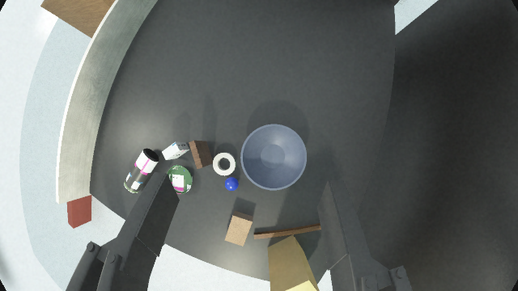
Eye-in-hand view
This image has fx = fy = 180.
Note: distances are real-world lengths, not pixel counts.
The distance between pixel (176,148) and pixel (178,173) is 0.09 m.
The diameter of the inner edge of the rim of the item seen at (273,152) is 0.14 m.
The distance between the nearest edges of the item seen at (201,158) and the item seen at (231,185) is 0.05 m.
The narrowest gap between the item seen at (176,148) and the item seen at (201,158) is 0.04 m.
